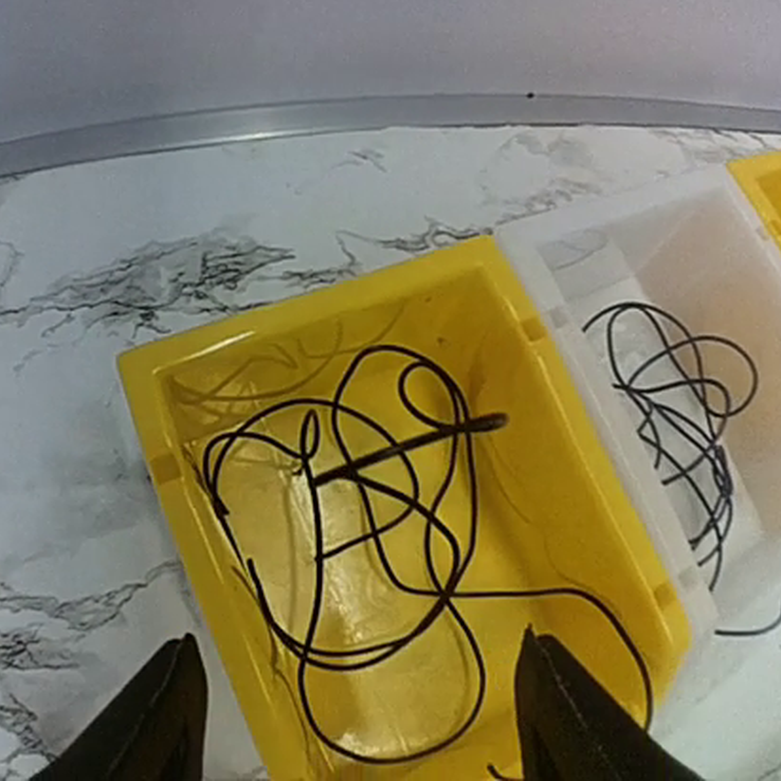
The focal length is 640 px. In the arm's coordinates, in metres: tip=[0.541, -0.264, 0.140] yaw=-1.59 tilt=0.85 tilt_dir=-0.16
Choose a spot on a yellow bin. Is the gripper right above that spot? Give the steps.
Yellow bin: at (560, 524)
Spot straight below the gripper: (307, 632)
Gap right in the image ≈ 0.077 m
Gap up in the image ≈ 0.032 m
Image right, in the arm's axes = (cos(yaw), sin(yaw)) = (cos(-1.59), sin(-1.59)) = (-0.019, -1.000)
Image up, in the arm's axes = (-sin(yaw), cos(yaw)) = (1.000, -0.019)
Move = gap right * image right + gap up * image up = 0.077 * (-0.019, -1.000) + 0.032 * (1.000, -0.019) = (0.031, -0.078) m
New position = tip + move = (0.541, -0.264) + (0.031, -0.078) = (0.572, -0.342) m
Length of the move = sqrt(0.031^2 + (-0.078)^2) = 0.084 m
Lined up (within 0.02 m)? 0.084 >= 0.02, so no
